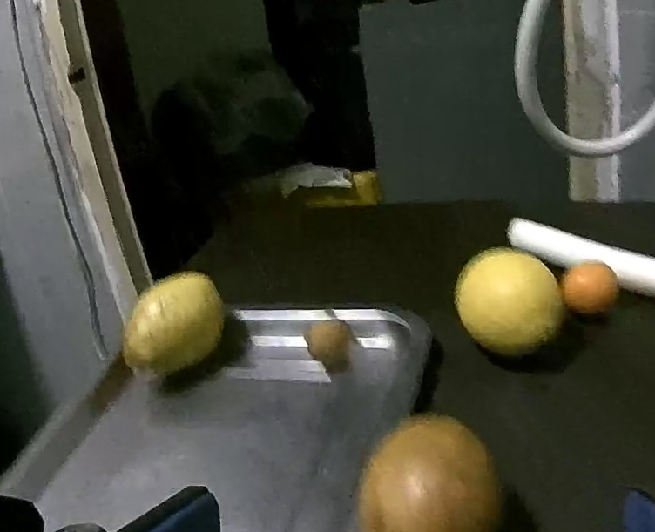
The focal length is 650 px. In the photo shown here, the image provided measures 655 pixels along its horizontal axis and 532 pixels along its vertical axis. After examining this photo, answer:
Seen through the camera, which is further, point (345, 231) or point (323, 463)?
point (345, 231)

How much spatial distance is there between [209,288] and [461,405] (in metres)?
0.168

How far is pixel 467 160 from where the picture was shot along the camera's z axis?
1191mm

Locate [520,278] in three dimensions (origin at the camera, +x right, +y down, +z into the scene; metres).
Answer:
(0.100, 0.006, 0.332)

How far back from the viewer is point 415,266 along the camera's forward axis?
0.470 m

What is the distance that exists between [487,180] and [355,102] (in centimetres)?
64.9

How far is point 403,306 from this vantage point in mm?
426

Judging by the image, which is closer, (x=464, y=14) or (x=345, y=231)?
(x=345, y=231)

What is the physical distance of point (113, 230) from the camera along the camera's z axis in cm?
101.9

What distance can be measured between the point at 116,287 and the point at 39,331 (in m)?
0.218

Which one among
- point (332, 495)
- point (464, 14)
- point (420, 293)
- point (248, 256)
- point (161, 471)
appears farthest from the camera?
point (464, 14)

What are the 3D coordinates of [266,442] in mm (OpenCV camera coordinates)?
(-33, 91, 332)

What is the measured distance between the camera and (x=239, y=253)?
54.4 cm

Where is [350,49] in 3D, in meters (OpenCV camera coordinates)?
(0.049, -0.581, 1.694)

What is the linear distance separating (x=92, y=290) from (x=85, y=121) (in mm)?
290

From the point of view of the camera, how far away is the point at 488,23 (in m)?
1.066

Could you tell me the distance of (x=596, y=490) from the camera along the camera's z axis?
258mm

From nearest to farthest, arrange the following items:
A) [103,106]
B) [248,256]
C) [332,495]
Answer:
[332,495] → [248,256] → [103,106]

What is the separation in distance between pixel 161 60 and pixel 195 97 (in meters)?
0.250

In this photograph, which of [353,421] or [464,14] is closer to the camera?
[353,421]

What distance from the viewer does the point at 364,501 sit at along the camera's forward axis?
0.768 feet

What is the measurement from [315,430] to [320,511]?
0.058 meters

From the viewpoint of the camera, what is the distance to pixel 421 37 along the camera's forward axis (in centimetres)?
110.4
